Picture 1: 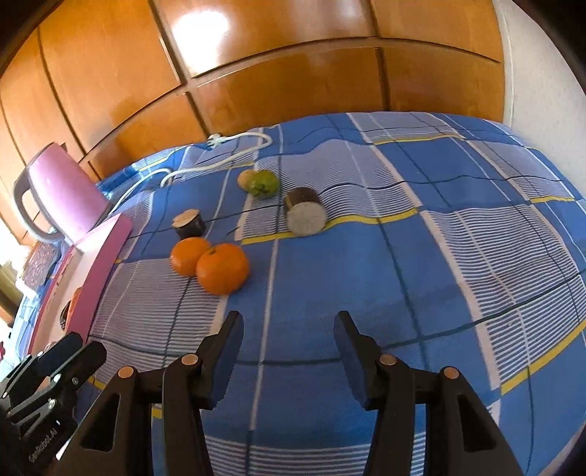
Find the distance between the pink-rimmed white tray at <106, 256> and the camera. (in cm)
22.2 cm
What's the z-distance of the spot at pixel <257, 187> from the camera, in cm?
22.8 cm
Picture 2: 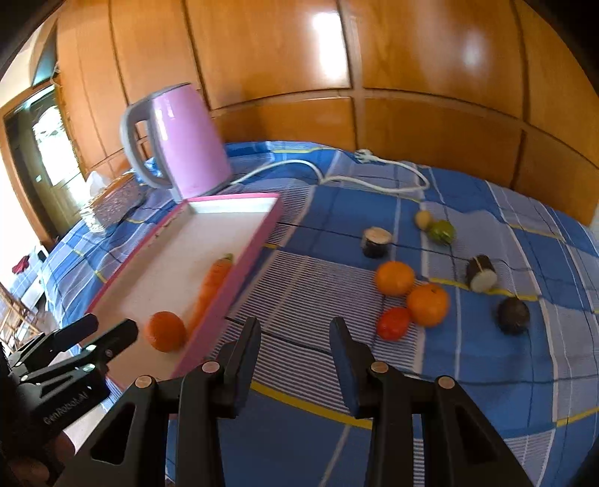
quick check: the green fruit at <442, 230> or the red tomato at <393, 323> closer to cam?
the red tomato
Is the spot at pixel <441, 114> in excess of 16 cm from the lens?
yes
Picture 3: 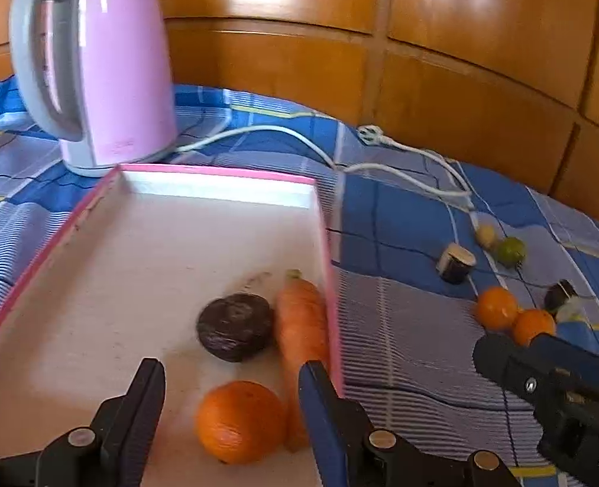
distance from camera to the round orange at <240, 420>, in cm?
13.2 cm
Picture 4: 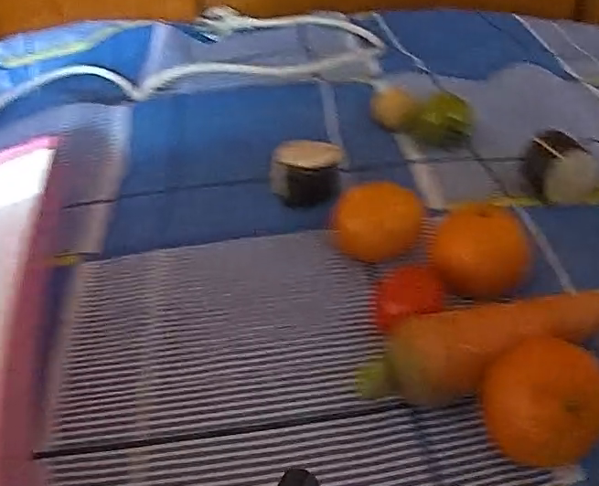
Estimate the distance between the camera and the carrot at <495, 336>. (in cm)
16.4 cm
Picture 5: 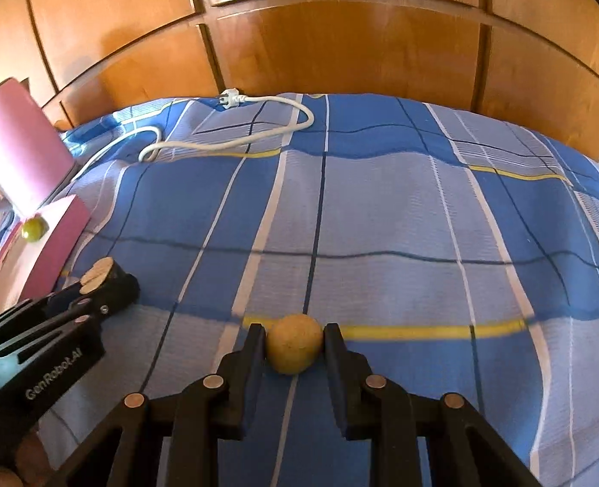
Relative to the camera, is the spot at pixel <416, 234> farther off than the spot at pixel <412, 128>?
no
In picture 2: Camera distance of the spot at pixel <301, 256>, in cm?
26.2 cm
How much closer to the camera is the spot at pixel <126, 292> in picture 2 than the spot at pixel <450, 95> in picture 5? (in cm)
4.4 cm
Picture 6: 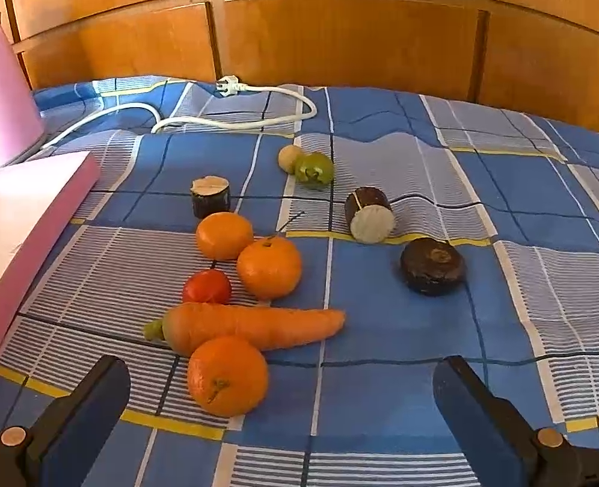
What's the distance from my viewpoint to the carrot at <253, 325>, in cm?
18.4 cm
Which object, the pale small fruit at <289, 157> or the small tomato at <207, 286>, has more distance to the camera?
the pale small fruit
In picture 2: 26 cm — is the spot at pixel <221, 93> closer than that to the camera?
no
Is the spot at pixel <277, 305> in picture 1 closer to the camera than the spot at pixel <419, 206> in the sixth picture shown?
yes
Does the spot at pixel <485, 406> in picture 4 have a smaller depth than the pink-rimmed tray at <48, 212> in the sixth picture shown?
yes
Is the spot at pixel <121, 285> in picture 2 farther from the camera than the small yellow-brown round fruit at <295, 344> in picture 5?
yes
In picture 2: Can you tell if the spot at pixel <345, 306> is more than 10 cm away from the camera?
yes
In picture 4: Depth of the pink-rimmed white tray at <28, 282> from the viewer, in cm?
21.1 cm
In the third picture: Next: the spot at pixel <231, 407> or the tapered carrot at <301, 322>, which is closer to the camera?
the spot at pixel <231, 407>
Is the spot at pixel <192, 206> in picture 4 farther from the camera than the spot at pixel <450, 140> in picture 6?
no
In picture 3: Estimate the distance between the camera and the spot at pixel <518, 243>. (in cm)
32.9 cm
